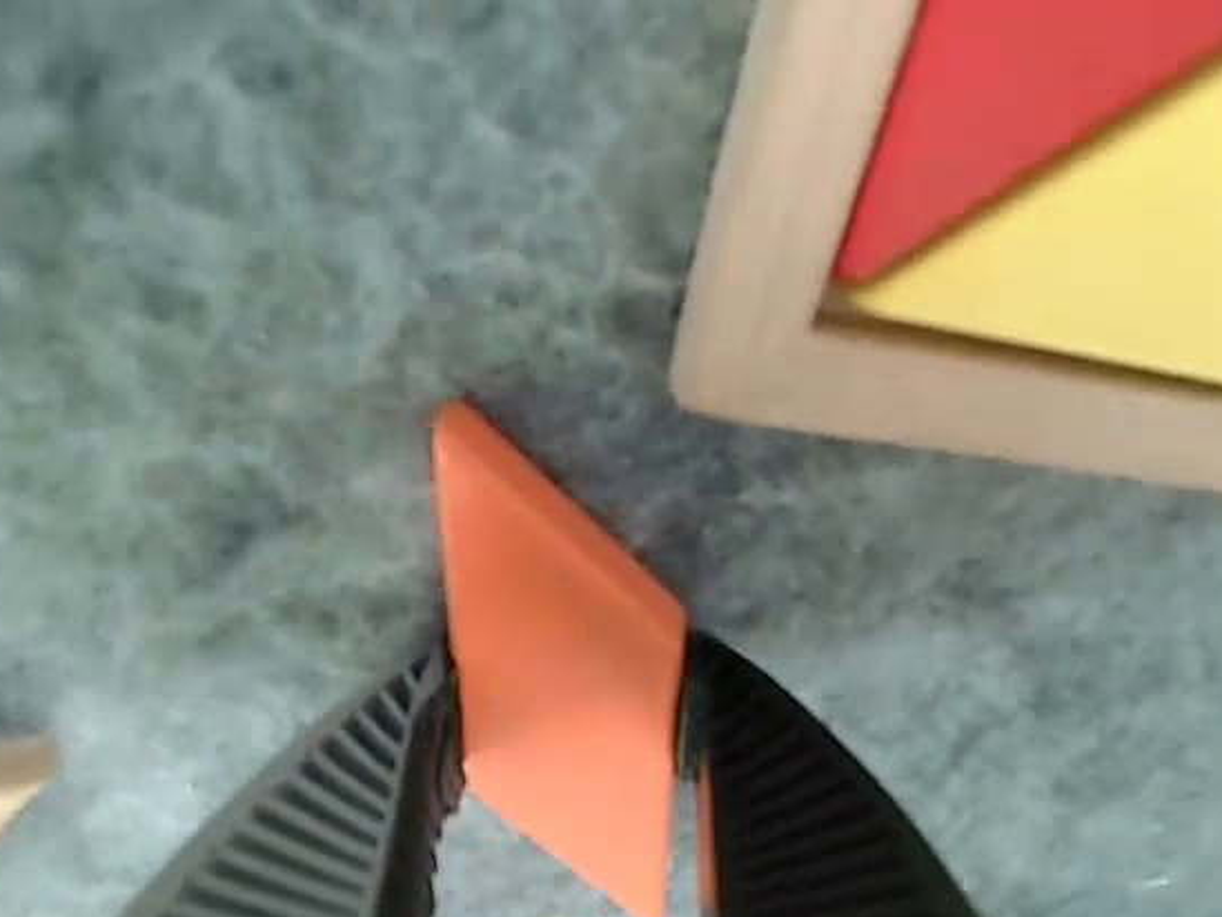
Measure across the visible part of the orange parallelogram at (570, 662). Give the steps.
True span ~ 2.4 cm
Edge pixels: (460, 673), (684, 652)
Apparent span = sqrt((684 - 460)**2 + (673 - 652)**2) = 225 px
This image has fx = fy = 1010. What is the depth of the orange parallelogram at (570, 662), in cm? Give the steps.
Depth = focal length * true span / apparent span = 1010 * 2.4 / 225 = 10.8 cm
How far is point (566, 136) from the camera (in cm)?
8.2
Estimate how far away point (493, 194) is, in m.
0.084
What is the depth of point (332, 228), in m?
0.083
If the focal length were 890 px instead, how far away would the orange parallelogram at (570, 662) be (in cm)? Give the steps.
Depth = focal length * true span / apparent span = 890 * 2.4 / 225 = 9.5 cm
